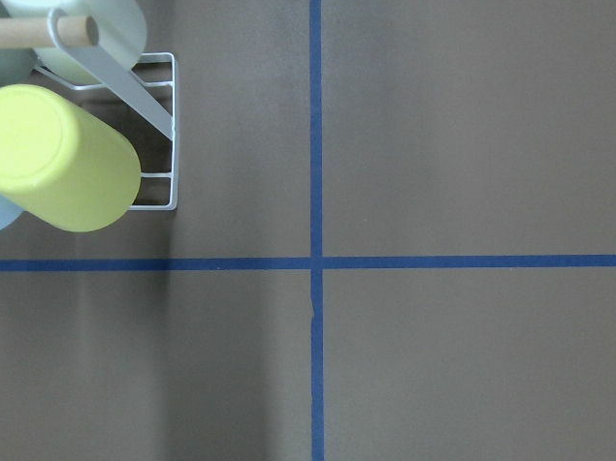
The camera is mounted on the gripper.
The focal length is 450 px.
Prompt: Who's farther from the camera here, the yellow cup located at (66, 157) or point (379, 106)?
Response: It would be point (379, 106).

